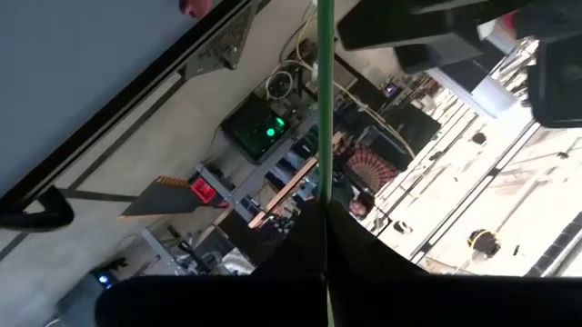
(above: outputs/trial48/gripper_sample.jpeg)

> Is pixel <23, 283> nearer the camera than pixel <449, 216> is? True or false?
true
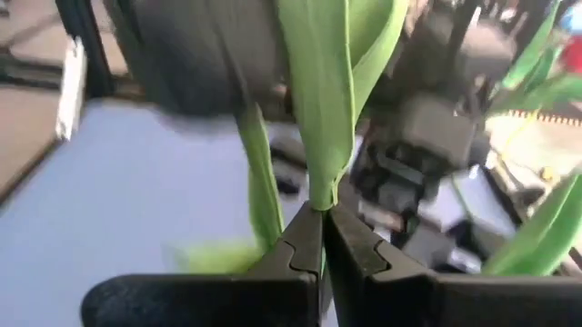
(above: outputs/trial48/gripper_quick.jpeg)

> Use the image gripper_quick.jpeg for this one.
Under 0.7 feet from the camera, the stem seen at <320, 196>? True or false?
true
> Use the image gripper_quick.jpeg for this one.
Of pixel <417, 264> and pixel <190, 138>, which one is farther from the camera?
pixel <190, 138>
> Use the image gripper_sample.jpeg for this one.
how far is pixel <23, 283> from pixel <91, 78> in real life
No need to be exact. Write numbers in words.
eight feet
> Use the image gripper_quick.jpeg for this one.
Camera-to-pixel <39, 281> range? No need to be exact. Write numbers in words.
one foot
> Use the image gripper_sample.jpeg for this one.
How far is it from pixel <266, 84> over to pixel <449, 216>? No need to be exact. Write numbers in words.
nine feet
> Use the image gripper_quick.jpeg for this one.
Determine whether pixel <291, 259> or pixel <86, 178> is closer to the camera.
pixel <291, 259>
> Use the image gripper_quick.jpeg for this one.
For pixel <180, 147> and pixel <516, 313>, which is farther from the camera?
pixel <180, 147>
